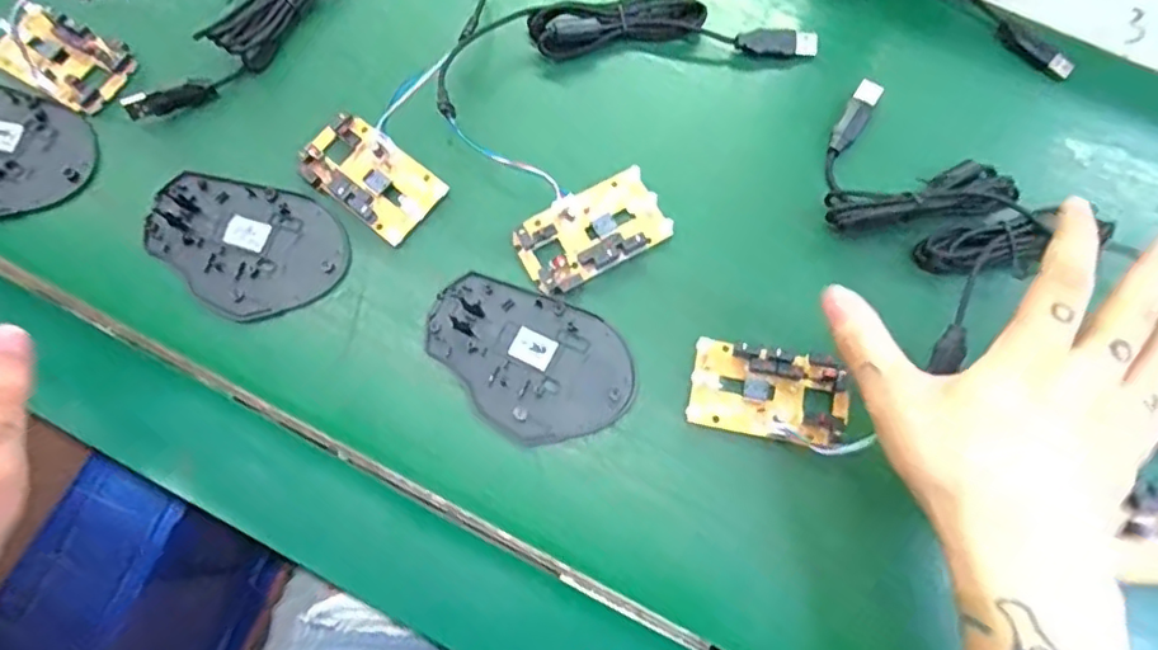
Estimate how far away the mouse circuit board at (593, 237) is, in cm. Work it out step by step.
Opposite edges: (522, 266), (656, 195)
Real span ≈ 8.1 cm
Apparent span = √((656 − 522)² + (266 − 195)²) = 152 px
Focal length ≈ 720 px
Depth = focal length × real span / apparent span = 720 × 8.1 / 152 = 38.4 cm
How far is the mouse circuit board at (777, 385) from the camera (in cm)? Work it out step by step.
Opposite edges: (691, 379), (850, 405)
Real span ≈ 8.1 cm
Apparent span = √((850 − 691)² + (405 − 379)²) = 161 px
Depth = focal length × real span / apparent span = 720 × 8.1 / 161 = 36.2 cm
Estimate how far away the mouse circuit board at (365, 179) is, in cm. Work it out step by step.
Opposite edges: (315, 136), (423, 220)
Real span ≈ 7.5 cm
Apparent span = √((423 − 315)² + (220 − 136)²) = 137 px
Depth = focal length × real span / apparent span = 720 × 7.5 / 137 = 39.4 cm
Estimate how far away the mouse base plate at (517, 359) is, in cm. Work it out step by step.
Opposite edges: (427, 321), (630, 406)
Real span ≈ 11.2 cm
Apparent span = √((630 − 427)² + (406 − 321)²) = 220 px
Depth = focal length × real span / apparent span = 720 × 11.2 / 220 = 36.7 cm
